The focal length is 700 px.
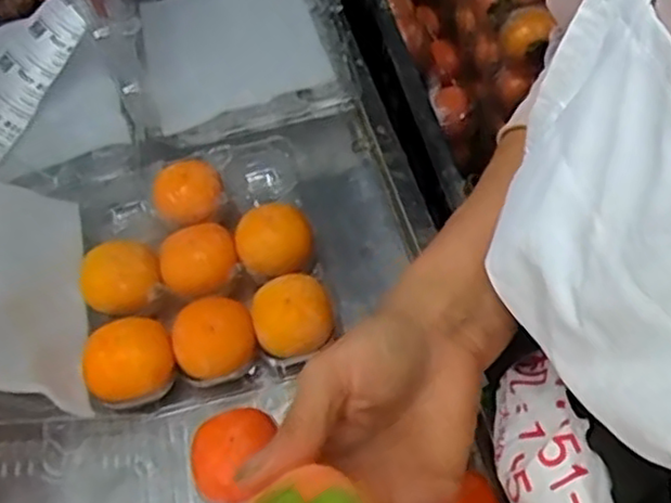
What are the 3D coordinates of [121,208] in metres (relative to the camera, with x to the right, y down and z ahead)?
(-0.173, -0.035, 0.576)

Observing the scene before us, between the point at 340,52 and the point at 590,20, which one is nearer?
the point at 590,20

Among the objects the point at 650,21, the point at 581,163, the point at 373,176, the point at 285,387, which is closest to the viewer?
the point at 650,21

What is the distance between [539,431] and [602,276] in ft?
0.447

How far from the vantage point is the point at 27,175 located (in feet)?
1.874

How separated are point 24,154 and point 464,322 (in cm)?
41.4

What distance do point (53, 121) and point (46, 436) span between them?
281 mm

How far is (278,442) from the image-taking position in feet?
0.852

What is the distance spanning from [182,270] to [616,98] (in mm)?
339

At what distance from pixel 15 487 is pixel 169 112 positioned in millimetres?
304

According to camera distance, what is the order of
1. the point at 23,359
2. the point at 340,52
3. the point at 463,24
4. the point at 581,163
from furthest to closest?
the point at 463,24
the point at 340,52
the point at 23,359
the point at 581,163

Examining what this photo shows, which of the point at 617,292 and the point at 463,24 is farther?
the point at 463,24

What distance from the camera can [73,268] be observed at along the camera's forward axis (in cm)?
49.8

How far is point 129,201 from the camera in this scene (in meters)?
0.579

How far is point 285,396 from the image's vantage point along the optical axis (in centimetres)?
47.5

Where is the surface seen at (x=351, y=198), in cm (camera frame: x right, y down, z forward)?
(1.3, -4.1, 55.1)

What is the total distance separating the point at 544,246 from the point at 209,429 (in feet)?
0.800

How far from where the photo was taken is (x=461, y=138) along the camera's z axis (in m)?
0.704

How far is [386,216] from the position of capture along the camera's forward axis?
1.793ft

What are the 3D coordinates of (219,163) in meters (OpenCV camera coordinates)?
(-0.094, -0.072, 0.573)

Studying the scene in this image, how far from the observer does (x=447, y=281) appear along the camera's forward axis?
1.039ft

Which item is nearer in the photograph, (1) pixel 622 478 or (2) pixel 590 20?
(2) pixel 590 20

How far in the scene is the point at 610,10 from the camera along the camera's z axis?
238mm
